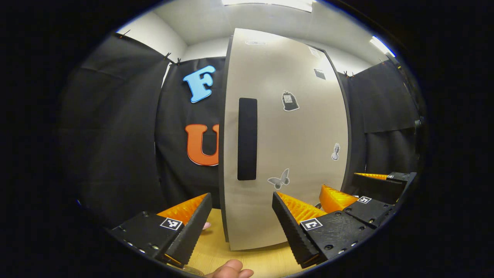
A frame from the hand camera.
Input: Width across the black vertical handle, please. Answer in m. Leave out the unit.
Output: 0.040
